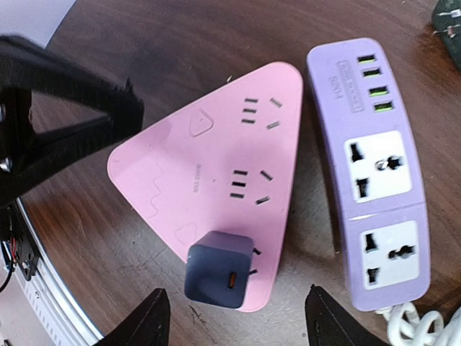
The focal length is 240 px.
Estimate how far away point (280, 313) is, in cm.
15.1
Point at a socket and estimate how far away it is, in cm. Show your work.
Location: (212, 169)
Edge pixels: (191, 104), (280, 250)
Size in the image = √((280 - 191)² + (250 - 104)²) = 171 px
True size ≈ 9.8 cm
Depth = focal length · true size / size in the image = 240 · 9.8 / 171 = 13.8 cm
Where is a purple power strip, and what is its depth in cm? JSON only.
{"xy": [364, 120], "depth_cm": 11.9}
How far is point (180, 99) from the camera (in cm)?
19.1
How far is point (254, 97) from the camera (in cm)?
13.5
